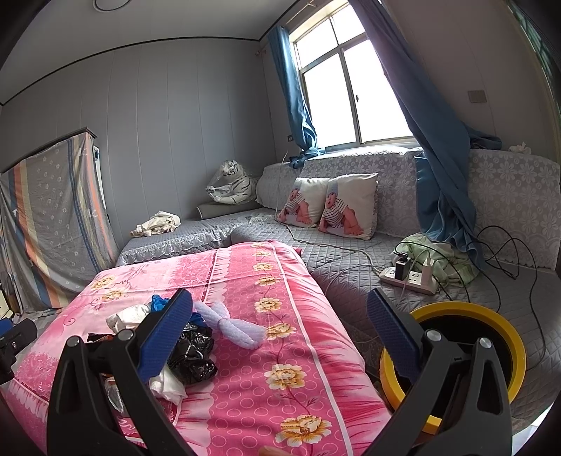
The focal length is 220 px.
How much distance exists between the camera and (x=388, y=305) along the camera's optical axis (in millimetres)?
88

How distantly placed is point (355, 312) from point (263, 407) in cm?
50.5

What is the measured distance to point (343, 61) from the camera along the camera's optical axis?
1572 millimetres

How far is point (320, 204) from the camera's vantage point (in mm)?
1439

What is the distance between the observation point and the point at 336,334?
1.017 feet

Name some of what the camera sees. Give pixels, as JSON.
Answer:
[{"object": "yellow-rimmed bin", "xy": [491, 315]}]

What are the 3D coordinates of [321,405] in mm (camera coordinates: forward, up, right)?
(171, -192, 45)

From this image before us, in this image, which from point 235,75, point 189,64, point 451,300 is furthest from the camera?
point 235,75

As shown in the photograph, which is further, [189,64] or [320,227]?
[189,64]

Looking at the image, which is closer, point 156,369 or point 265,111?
point 156,369

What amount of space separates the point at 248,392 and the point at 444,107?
128.6 cm

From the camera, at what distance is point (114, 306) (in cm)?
40.1

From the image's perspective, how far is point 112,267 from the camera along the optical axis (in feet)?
5.306

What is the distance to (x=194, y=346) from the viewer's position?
25.4 cm

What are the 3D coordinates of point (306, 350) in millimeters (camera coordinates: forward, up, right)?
(257, -165, 35)

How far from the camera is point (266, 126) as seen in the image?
2.709 metres

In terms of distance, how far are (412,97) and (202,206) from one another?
7.093ft

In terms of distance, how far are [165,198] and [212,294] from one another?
2216mm
